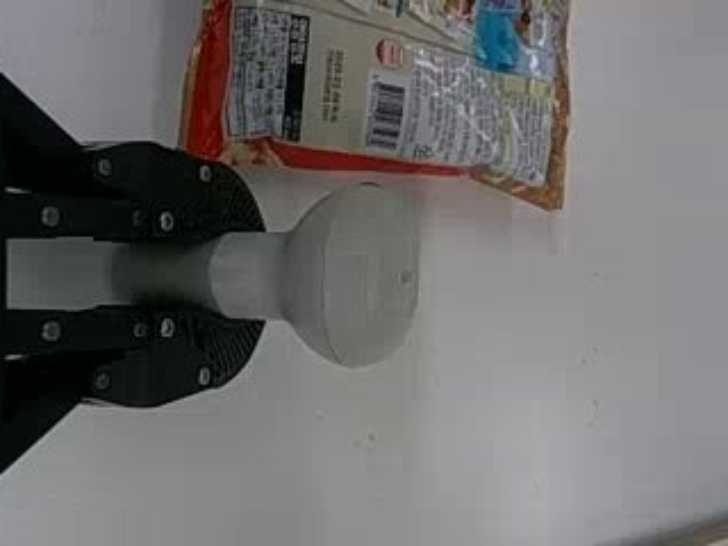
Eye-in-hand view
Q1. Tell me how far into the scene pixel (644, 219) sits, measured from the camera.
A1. 351 mm

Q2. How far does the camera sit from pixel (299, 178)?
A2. 279 mm

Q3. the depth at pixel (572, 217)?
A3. 331 mm

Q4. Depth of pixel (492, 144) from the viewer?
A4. 261 mm

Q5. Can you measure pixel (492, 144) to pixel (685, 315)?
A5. 231 mm

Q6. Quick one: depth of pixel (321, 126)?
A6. 243 mm

